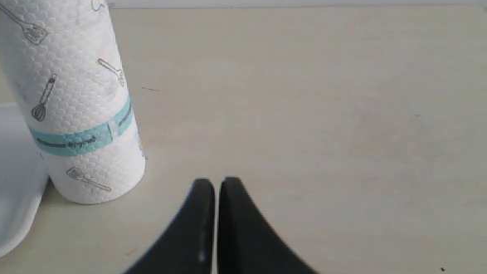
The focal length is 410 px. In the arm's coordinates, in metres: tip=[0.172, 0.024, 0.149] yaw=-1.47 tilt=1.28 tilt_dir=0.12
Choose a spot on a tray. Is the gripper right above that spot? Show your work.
Tray: at (1, 175)
Spot straight below the gripper: below the image
Offset right in the image ≈ -0.207 m
Offset up in the image ≈ 0.183 m
Image right, in the arm's axes = (cos(yaw), sin(yaw)) = (cos(-1.47), sin(-1.47)) = (0.101, -0.995)
Image up, in the arm's axes = (-sin(yaw), cos(yaw)) = (0.995, 0.101)
Move = offset right · image right + offset up · image up = -0.207 · (0.101, -0.995) + 0.183 · (0.995, 0.101) = (0.161, 0.224) m
Target = tip + move = (0.172, 0.024) + (0.161, 0.224) = (0.333, 0.248) m
Length of the move = √(0.161² + 0.224²) = 0.276 m
Lined up (within 0.02 m)? 0.276 ≥ 0.02, so no
